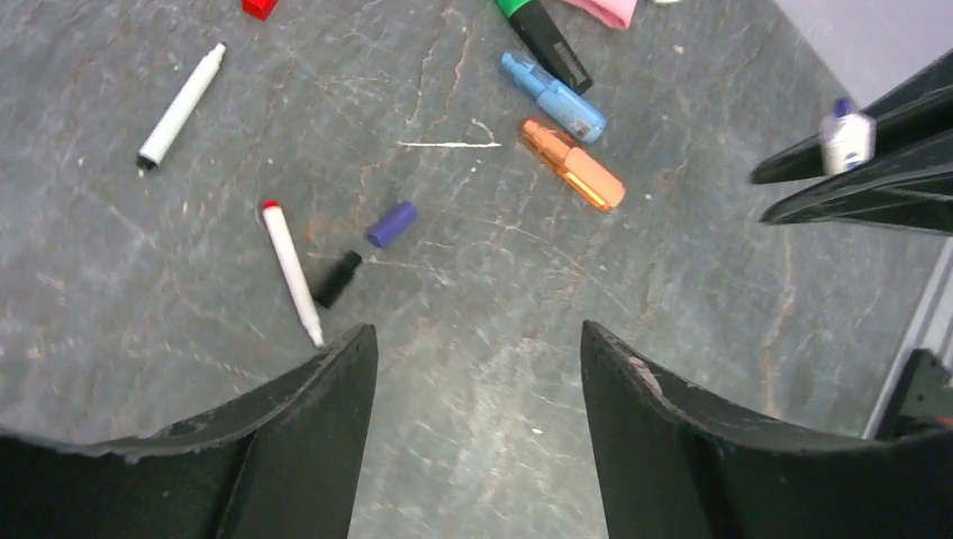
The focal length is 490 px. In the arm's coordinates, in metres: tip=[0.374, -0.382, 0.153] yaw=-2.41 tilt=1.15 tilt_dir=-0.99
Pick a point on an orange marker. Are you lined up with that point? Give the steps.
Orange marker: pixel (597, 184)
Going straight down, the gripper lands at: (400, 359)
Error right in the image ≈ 0.129 m
Error up in the image ≈ 0.120 m
Image right, in the arm's axes = (cos(yaw), sin(yaw)) = (cos(-2.41), sin(-2.41)) = (-0.744, -0.668)
Image up, in the arm's axes = (-sin(yaw), cos(yaw)) = (0.668, -0.744)
Move = error right × image right + error up × image up = 0.129 × (-0.744, -0.668) + 0.120 × (0.668, -0.744) = (-0.016, -0.175) m
Target = tip + move = (0.374, -0.382) + (-0.016, -0.175) = (0.358, -0.557) m
Distance to move = √((-0.016)² + (-0.175)²) = 0.176 m
Lined up (within 0.02 m)? 0.176 ≥ 0.02, so no
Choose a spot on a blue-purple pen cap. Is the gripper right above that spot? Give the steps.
Blue-purple pen cap: pixel (398, 219)
Going straight down, the gripper lands at: (400, 359)
Error right in the image ≈ -0.006 m
Error up in the image ≈ 0.080 m
Image right, in the arm's axes = (cos(yaw), sin(yaw)) = (cos(-2.41), sin(-2.41)) = (-0.744, -0.668)
Image up, in the arm's axes = (-sin(yaw), cos(yaw)) = (0.668, -0.744)
Move = error right × image right + error up × image up = -0.006 × (-0.744, -0.668) + 0.080 × (0.668, -0.744) = (0.058, -0.056) m
Target = tip + move = (0.374, -0.382) + (0.058, -0.056) = (0.432, -0.438) m
Distance to move = √(0.058² + (-0.056)²) = 0.081 m
Lined up (within 0.02 m)? 0.081 ≥ 0.02, so no
